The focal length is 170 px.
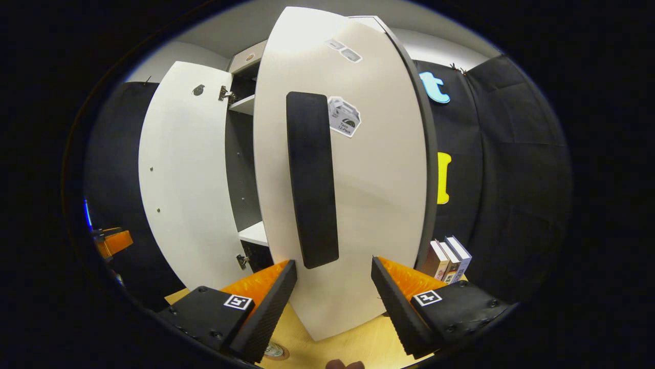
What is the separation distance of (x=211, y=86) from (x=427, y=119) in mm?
525

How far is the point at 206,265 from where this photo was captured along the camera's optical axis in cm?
28.2

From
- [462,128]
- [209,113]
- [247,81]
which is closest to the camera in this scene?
[209,113]

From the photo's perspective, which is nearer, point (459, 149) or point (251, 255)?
point (251, 255)

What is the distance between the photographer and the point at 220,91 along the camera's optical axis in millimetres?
314

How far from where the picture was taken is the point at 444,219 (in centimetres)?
74.8

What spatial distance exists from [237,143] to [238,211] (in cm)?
24.2

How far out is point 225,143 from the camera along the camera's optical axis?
39.1 centimetres

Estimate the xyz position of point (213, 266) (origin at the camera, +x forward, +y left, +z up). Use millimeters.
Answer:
(301, 303, -231)

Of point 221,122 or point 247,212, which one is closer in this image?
point 221,122

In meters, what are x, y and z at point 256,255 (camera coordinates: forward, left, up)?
(0.481, 0.251, -0.260)

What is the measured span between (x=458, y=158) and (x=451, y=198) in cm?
25.2

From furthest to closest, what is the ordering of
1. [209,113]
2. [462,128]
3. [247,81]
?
[462,128], [247,81], [209,113]

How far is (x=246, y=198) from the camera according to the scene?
1.600 feet

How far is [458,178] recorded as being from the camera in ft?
2.268

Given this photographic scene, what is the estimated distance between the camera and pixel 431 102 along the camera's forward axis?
66.5 centimetres

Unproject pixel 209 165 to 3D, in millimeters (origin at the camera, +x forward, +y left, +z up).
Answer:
(333, 306, 66)

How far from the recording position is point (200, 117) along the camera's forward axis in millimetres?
277

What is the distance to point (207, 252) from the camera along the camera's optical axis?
299 mm

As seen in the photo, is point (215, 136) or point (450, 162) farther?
point (450, 162)

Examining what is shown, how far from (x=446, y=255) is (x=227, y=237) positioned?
644 mm

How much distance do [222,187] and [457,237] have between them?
117.9 centimetres

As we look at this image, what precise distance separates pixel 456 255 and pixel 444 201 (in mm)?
491
